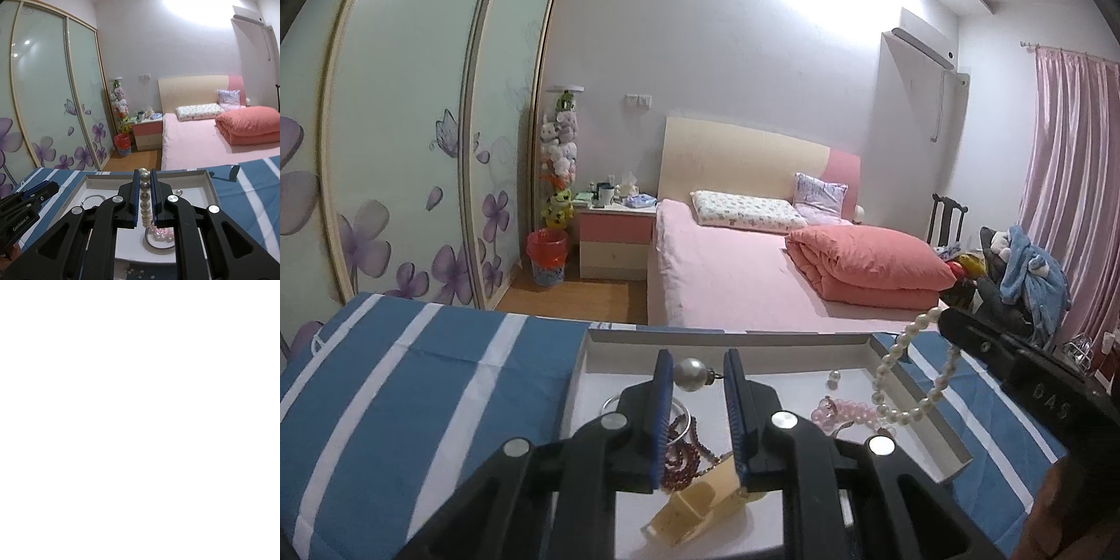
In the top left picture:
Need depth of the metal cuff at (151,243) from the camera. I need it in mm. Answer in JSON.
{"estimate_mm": 174}
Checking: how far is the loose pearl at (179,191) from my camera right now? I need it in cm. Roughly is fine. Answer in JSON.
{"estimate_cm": 27}
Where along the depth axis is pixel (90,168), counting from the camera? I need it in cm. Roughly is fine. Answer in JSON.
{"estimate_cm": 159}
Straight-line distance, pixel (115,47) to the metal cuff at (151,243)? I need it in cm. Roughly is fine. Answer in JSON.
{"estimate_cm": 243}
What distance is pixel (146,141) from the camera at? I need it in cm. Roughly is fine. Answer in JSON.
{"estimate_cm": 201}
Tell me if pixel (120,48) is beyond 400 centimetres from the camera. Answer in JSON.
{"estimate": false}
